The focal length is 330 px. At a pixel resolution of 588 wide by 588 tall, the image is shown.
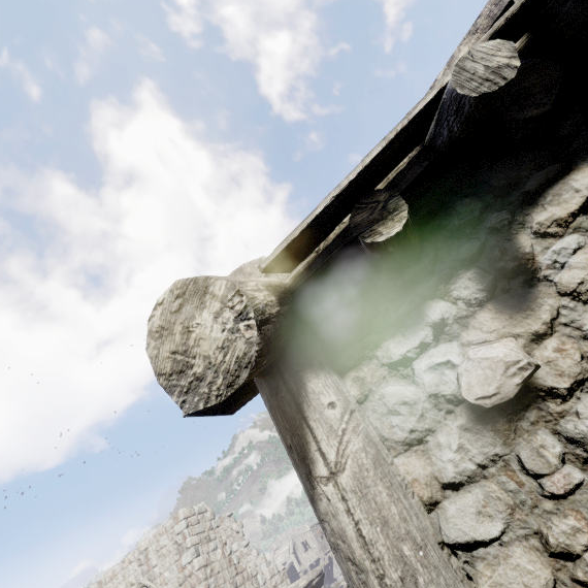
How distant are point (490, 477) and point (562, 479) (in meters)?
0.24

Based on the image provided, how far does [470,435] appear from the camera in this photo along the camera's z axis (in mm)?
1458

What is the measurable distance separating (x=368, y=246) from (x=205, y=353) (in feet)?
3.08

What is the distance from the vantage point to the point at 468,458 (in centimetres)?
143

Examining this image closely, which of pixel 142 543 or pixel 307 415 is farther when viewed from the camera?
pixel 142 543

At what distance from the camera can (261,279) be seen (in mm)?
2022

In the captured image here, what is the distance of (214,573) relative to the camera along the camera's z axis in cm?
1463

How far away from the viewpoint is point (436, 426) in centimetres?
154

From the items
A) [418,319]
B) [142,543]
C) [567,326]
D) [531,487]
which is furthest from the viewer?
[142,543]

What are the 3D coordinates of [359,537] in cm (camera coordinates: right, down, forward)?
(27, 101, 139)

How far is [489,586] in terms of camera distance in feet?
4.12

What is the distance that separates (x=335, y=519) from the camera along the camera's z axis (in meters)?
1.48

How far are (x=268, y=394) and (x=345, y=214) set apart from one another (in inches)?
46.3

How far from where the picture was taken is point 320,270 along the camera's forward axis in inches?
78.0

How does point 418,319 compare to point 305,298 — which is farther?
point 305,298

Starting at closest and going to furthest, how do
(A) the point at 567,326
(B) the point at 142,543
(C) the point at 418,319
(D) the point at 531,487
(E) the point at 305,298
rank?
(D) the point at 531,487, (A) the point at 567,326, (C) the point at 418,319, (E) the point at 305,298, (B) the point at 142,543

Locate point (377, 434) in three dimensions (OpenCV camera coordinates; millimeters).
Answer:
(414, 699, 1653)

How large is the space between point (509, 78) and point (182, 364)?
1.73m

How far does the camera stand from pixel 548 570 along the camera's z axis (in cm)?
119

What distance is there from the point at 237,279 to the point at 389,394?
97cm

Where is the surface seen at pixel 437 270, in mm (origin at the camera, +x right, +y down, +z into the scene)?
(785, -127, 1780)

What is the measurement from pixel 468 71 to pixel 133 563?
2114 centimetres

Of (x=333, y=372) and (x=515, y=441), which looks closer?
(x=515, y=441)
